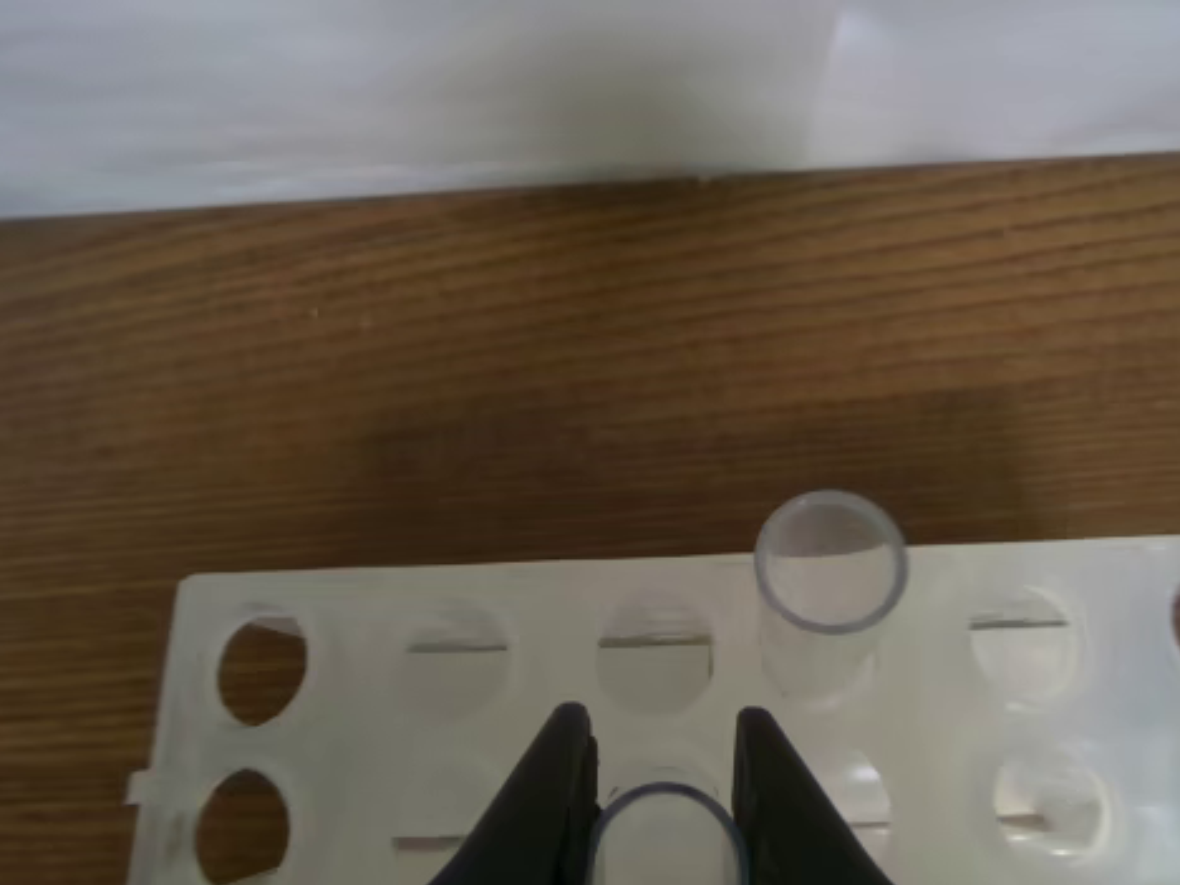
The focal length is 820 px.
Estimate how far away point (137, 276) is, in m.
0.258
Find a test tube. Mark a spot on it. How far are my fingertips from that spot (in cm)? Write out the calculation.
Where the fingertips would meet: pixel (666, 757), depth ~ 9.7 cm
Test tube: pixel (828, 553), depth ~ 13.1 cm
Forward = object depth - fingertip depth = 13.1 - 9.7 = 3.4 cm
Right of the fingertips ~ 2.6 cm
Down from the fingertips ~ -2.0 cm
Total distance = sqrt(forward**2 + right**2 + down**2) = sqrt(3.4**2 + 2.6**2 + (-2.0)**2) = 4.7 cm
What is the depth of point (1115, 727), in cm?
12.1
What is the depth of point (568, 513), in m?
0.229
